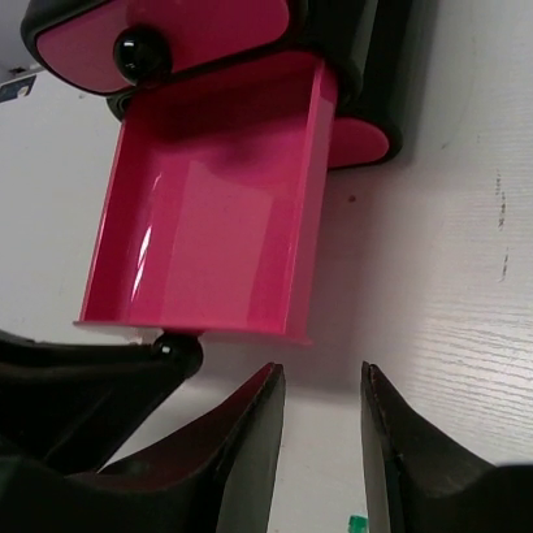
Quick one: fingertip distance to the black round knob near (142, 51)?
Looks like 22.5 centimetres.

